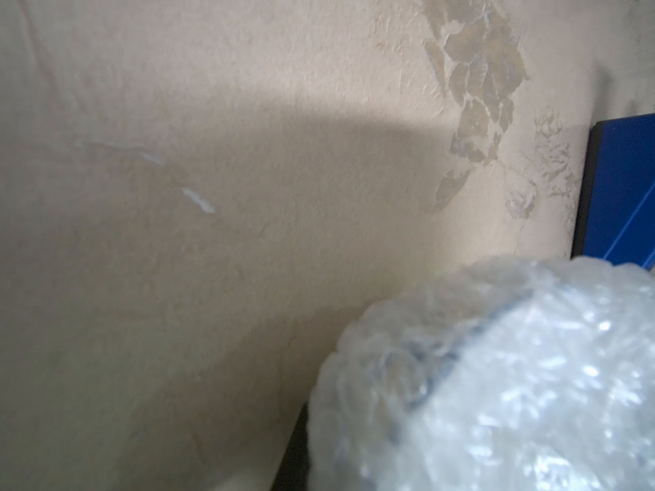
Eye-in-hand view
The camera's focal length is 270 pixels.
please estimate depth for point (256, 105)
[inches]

Approx. 3.1 in

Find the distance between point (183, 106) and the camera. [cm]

Approx. 7.0 cm

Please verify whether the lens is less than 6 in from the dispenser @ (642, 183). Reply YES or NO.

NO

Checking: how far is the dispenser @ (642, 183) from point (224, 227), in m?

Approx. 0.321 m

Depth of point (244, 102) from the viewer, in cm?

Approx. 7.7 cm

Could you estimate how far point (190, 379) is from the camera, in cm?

Approx. 8.1 cm

